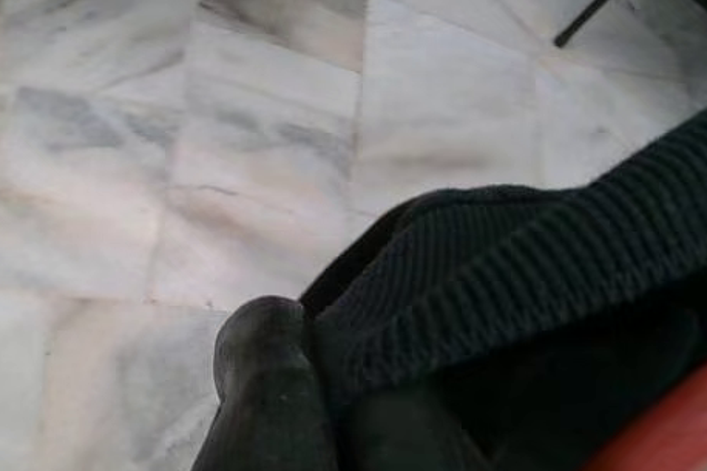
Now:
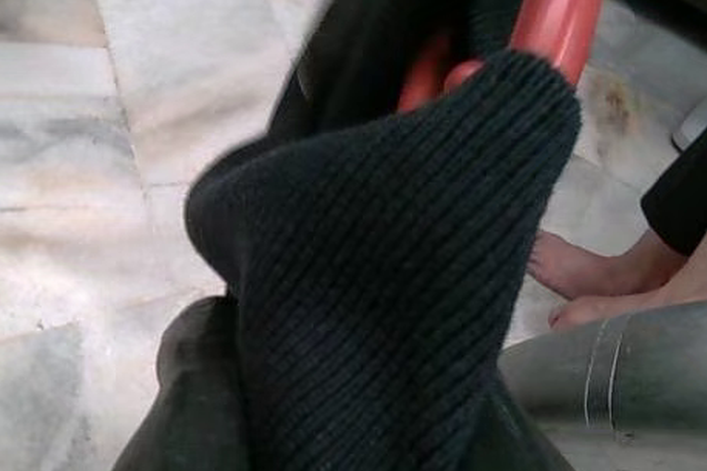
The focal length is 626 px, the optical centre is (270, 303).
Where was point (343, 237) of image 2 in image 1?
moved
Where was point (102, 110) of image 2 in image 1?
[336, 128]
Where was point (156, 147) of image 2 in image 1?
[374, 178]
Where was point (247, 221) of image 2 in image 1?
on the gripper
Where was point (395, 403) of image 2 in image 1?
on the gripper
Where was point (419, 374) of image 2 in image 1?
on the gripper
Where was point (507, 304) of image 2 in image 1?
on the gripper
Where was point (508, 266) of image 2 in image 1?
on the gripper
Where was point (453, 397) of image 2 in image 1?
on the gripper
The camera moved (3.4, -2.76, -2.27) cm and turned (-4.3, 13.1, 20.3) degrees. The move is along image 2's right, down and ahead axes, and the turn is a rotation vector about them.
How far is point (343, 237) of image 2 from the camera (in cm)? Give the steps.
Same point in image 1: it moved, so can't triangulate
Depth ≈ 6.0 cm
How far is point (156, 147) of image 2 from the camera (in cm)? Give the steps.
Same point in image 1: (374, 178)
Lens distortion: small
Without the rotation = (374, 178) rotated by (4.3, -13.1, -20.3) degrees = (174, 126)
Shift in y = 126 − 147 = -21 px
Pixels from centre = 126 − 303 = -177 px
Depth = (focal length × move down − pixels from centre × move ahead) ÷ shift = (626 × (-2.76) − (-177) × (-2.27)) ÷ (-21) = (-1727.76 − 401.79) ÷ (-21) = -2129.55 ÷ (-21) = 101.4 cm
